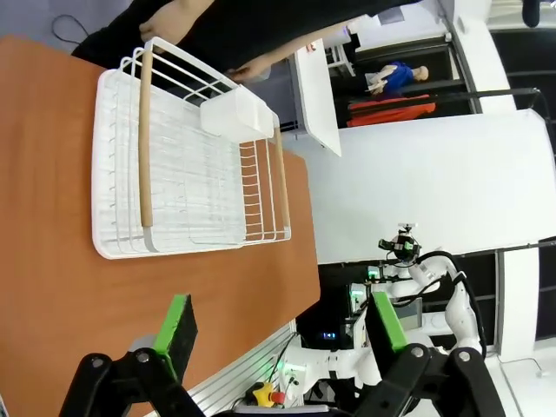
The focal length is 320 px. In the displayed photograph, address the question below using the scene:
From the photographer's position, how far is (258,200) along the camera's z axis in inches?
34.40

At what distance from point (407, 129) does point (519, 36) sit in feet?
10.698

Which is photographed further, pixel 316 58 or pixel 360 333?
pixel 360 333

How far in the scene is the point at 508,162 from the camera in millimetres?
1644

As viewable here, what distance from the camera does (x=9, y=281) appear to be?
27.5 cm

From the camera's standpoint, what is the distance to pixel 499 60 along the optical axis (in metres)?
2.932

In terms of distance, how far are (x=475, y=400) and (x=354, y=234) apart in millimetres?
1903

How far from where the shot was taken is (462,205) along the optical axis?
1744 mm

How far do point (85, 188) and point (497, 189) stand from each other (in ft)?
6.929

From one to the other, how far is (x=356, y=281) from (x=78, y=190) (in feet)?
6.504

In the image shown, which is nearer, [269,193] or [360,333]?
[269,193]

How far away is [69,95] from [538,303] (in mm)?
3930

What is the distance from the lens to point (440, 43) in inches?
167.46

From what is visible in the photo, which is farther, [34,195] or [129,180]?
[129,180]

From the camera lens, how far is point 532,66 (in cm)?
282.0

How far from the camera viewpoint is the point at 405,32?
449.8cm

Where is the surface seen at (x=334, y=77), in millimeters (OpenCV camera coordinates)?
(787, -1857, 4002)

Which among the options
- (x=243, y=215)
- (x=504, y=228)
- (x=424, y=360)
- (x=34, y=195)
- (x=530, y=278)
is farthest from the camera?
(x=530, y=278)

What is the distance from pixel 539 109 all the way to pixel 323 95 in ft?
9.074

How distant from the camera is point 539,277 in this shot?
97.47 inches

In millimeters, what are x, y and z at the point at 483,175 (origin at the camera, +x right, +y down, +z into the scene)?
(1312, -244, 1701)

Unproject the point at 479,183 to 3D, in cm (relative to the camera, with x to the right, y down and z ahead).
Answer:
(128.4, -18.8, 170.9)

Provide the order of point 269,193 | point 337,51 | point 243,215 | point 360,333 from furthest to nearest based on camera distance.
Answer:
point 337,51 > point 360,333 > point 269,193 > point 243,215
